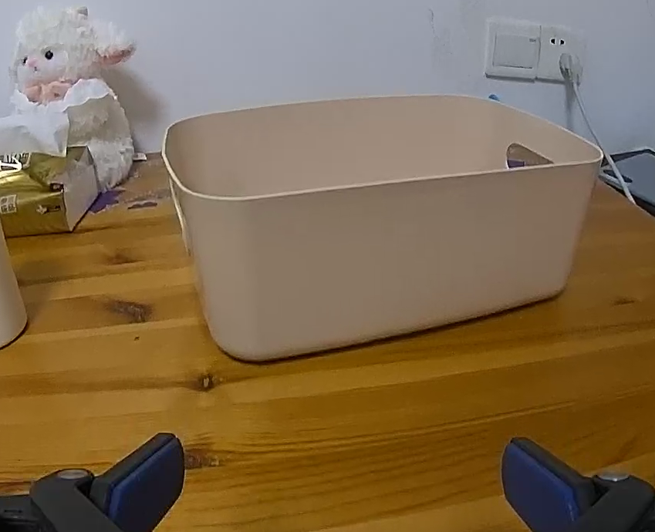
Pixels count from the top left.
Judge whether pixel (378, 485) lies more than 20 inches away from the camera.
No
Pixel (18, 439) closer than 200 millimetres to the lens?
No
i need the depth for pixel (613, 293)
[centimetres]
It's about 43.0 centimetres away.
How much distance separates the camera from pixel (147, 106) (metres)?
Approximately 0.731 metres.
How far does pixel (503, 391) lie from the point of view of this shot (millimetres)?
Depth: 333 millimetres.
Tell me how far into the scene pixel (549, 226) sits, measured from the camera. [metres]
It's about 0.365 metres away.
